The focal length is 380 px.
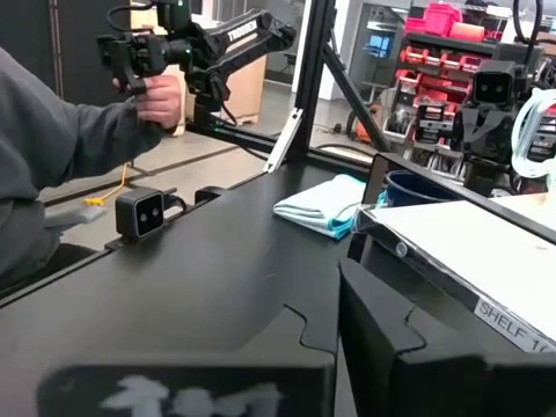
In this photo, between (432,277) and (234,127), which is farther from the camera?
(234,127)

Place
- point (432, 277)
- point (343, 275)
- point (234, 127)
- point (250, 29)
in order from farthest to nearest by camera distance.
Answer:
1. point (234, 127)
2. point (250, 29)
3. point (432, 277)
4. point (343, 275)

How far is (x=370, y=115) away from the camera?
2.340 feet

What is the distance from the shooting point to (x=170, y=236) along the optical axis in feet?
1.433

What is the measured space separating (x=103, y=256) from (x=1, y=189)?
0.480ft

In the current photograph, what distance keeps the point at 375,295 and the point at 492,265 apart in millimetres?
129

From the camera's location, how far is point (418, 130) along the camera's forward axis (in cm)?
55.2

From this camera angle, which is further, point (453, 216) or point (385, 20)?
point (385, 20)

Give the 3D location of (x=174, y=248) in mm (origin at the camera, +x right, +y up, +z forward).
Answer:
(-113, -44, 416)

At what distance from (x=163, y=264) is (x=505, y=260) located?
310 mm

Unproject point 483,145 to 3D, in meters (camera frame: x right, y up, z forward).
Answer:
(0.269, 0.083, 0.473)

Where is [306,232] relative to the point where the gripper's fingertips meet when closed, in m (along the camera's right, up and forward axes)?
(0.022, -0.013, 0.393)

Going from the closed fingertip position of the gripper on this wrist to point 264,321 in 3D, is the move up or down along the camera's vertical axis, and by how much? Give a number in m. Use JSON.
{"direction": "down", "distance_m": 0.081}

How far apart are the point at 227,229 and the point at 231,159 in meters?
2.836

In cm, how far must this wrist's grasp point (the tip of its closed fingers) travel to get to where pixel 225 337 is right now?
22.7

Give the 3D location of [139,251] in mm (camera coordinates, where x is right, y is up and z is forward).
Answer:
(-145, -46, 401)

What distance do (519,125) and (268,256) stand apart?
1.154ft

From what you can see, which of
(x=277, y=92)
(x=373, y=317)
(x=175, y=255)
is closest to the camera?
(x=373, y=317)

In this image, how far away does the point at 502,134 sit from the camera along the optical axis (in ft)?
1.584

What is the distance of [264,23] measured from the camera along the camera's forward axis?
0.641 meters

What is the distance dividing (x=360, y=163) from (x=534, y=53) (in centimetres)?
35.0

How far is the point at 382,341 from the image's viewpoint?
0.197 feet

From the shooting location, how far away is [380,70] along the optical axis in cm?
407.7

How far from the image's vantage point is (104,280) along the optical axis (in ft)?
1.150

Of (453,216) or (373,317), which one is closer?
(373,317)

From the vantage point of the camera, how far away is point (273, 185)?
632 millimetres

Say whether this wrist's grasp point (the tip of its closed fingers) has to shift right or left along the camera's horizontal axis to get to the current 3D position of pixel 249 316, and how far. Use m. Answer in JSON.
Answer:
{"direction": "left", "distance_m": 0.041}
